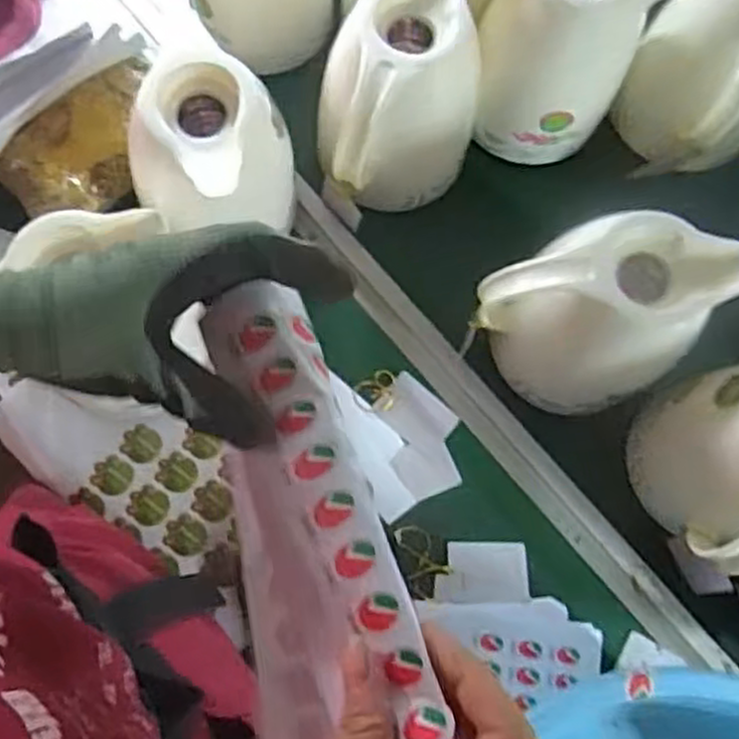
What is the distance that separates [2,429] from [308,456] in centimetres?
47.6

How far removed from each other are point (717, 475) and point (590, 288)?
0.186 meters

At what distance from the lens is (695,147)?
72.0cm

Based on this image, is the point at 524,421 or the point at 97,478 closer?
the point at 97,478

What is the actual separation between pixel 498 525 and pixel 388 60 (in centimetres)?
41.2

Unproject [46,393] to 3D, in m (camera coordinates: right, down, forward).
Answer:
(-0.304, 0.023, 0.696)

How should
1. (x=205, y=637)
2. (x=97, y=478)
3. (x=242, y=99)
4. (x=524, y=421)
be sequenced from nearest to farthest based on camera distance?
(x=205, y=637), (x=242, y=99), (x=97, y=478), (x=524, y=421)

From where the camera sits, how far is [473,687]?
0.943ft

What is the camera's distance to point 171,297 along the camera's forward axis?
0.330 meters

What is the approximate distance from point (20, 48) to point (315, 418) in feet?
1.615

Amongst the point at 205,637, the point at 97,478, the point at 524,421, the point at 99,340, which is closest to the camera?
the point at 99,340

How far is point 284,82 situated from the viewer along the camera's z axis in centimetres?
80.1

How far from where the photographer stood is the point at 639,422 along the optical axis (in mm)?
695

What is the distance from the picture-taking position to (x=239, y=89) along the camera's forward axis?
57.6 centimetres

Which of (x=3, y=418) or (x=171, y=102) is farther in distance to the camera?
(x=3, y=418)

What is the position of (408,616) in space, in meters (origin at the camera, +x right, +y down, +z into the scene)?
(0.015, 0.096, 0.300)

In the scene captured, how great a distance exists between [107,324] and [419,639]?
0.180m

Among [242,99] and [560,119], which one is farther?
[560,119]

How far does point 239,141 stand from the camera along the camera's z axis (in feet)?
1.893

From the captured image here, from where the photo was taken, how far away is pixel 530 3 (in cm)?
63.8

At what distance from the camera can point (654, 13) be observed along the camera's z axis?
69.9 centimetres

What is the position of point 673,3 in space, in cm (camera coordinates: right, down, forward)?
(26.6, -32.2, 68.6)

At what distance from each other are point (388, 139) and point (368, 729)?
1.608ft
